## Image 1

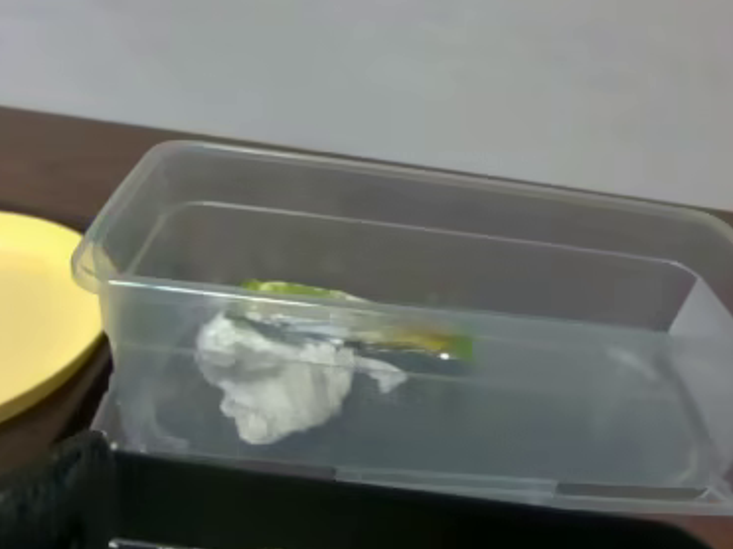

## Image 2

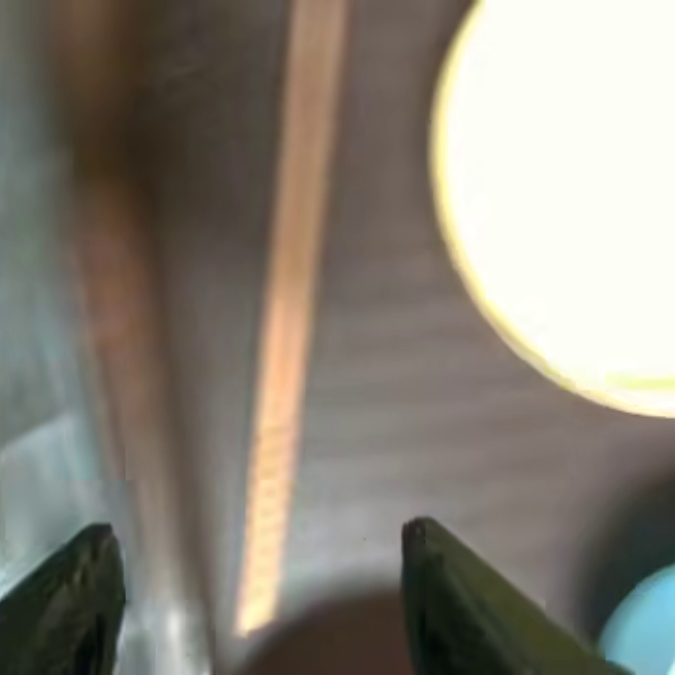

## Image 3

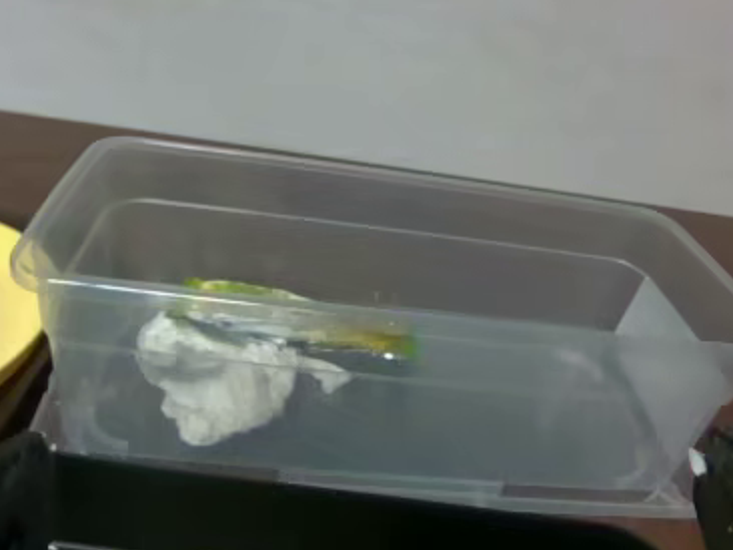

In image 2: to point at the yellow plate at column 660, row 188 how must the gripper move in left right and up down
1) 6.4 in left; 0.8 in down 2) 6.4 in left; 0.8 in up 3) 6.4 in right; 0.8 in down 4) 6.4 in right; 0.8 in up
4

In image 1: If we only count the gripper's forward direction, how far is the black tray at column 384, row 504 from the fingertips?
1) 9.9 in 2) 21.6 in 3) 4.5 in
3

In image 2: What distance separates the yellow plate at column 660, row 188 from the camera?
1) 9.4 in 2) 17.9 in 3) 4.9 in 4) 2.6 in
1

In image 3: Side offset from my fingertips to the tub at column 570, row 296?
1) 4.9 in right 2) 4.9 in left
1

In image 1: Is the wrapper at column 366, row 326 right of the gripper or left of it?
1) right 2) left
2

